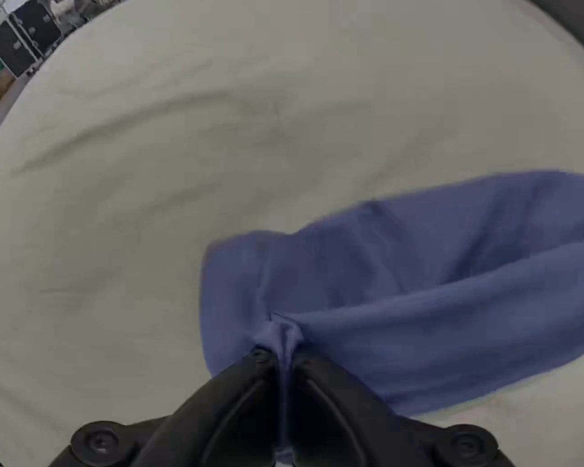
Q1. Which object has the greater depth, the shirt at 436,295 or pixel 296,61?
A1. Pixel 296,61

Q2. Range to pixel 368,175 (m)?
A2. Roughly 0.173m

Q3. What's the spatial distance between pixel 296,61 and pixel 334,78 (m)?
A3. Roughly 0.052m

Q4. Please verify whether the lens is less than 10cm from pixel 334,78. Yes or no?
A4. No

